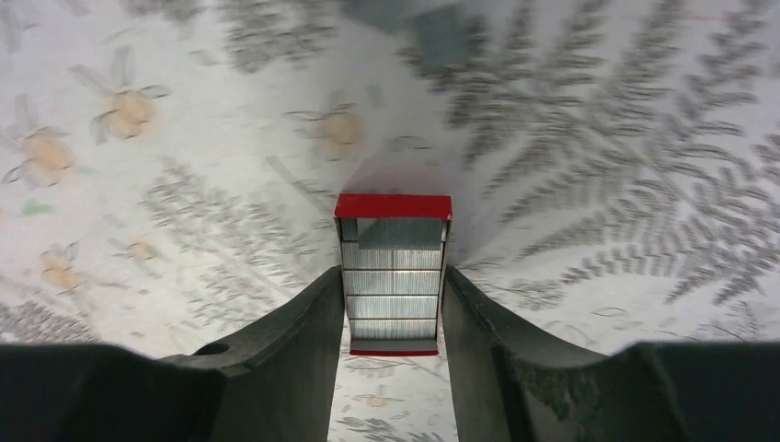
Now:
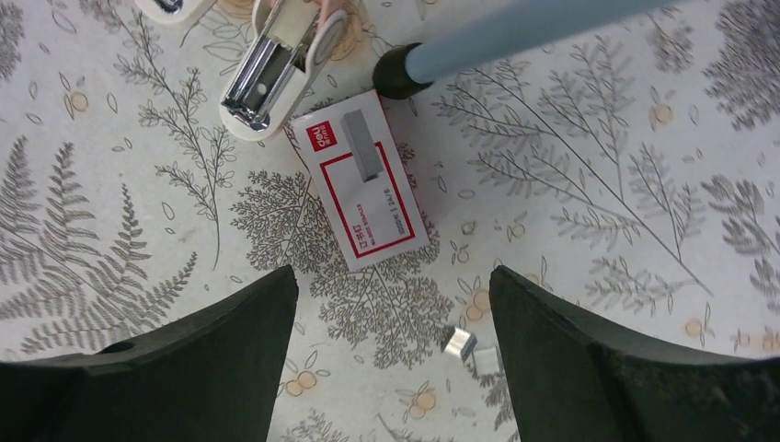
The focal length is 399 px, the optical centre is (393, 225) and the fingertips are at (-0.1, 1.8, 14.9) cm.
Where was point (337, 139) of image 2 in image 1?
out of view
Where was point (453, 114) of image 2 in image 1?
out of view
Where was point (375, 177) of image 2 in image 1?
out of view
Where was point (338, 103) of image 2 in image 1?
out of view
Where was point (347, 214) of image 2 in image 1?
out of view
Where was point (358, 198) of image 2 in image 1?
out of view
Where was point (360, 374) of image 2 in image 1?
[215, 87]
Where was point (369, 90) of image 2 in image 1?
out of view
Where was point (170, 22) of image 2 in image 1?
out of view
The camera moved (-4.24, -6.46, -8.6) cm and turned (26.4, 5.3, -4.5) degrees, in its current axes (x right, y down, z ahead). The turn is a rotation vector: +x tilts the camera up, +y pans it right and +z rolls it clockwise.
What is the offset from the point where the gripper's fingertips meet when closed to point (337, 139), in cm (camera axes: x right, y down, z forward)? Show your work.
Same point in image 1: out of view, so can't triangulate
Depth by eye ≈ 16.2 cm
Right of the camera = (x - centre x) · depth / focal length = (337 - 393) · 16.2 / 399 = -2.3 cm
Down from the camera = (y - centre y) · depth / focal length = (139 - 225) · 16.2 / 399 = -3.5 cm
Offset = (right, down, depth) - fingertips = (-2.3, -3.5, 16.2) - (-0.1, 1.8, 14.9) = (-2.2, -5.3, 1.3) cm
Would the fingertips close on that exact spot? no
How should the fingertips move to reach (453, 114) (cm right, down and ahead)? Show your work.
Same point in image 1: out of view, so can't triangulate
Depth by eye ≈ 17.6 cm
Right of the camera = (x - centre x) · depth / focal length = (453 - 393) · 17.6 / 399 = 2.6 cm
Down from the camera = (y - centre y) · depth / focal length = (114 - 225) · 17.6 / 399 = -4.9 cm
Offset = (right, down, depth) - fingertips = (2.6, -4.9, 17.6) - (-0.1, 1.8, 14.9) = (2.7, -6.7, 2.7) cm
Would the fingertips close on that exact spot? no
